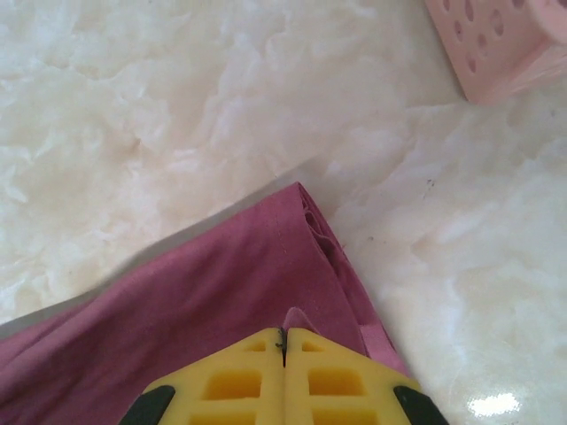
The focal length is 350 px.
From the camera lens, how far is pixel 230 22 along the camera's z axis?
19.1 cm

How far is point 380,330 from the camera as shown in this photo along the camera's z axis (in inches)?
6.65

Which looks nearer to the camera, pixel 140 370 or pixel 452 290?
pixel 452 290

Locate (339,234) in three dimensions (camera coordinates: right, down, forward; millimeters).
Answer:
(28, 9, 177)

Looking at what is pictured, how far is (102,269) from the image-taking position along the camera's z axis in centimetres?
20.5

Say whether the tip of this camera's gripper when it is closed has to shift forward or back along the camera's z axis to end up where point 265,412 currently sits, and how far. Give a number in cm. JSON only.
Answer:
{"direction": "back", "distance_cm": 3.7}

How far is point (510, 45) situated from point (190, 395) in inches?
5.32

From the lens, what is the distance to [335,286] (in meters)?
0.173

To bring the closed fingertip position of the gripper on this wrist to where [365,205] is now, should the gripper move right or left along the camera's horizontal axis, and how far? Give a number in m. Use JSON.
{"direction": "right", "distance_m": 0.040}

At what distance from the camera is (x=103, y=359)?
0.658 ft

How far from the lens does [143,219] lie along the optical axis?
0.200 metres

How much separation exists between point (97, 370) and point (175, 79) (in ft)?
0.575

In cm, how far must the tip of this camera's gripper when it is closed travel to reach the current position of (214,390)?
2.7

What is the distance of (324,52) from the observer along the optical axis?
0.591 ft

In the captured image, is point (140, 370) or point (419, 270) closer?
point (419, 270)

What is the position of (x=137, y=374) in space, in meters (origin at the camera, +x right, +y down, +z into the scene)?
(-0.084, 0.091, 0.199)

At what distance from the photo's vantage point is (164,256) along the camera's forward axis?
190 millimetres

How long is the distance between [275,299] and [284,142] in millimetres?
83

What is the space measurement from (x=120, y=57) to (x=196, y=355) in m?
0.178

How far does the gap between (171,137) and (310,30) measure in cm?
9.5

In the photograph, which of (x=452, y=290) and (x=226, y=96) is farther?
(x=226, y=96)

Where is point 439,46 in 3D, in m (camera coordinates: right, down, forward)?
(0.076, -0.083, 0.168)

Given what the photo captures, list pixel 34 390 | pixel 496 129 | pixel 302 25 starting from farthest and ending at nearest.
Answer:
pixel 34 390, pixel 302 25, pixel 496 129

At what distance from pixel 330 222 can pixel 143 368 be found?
5.35 inches

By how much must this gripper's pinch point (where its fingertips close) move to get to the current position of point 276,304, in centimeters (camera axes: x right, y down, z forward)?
(-0.4, 1.1, 9.0)

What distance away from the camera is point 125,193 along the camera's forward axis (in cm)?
20.3

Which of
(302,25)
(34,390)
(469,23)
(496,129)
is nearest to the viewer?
(469,23)
